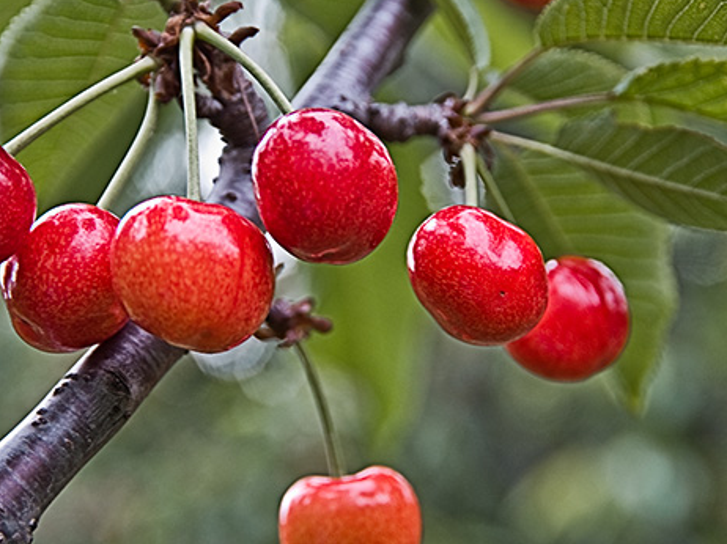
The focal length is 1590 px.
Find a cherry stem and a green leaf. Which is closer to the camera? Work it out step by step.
Cherry stem: pixel (189, 110), depth ≈ 22.0 cm
Green leaf: pixel (679, 175), depth ≈ 27.4 cm
Compare the depths: 22.0 < 27.4
Answer: cherry stem
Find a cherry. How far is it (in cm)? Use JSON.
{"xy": [192, 272], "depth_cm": 20.6}
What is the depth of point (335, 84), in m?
0.28
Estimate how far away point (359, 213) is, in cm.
21.5
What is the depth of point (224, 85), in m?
0.24
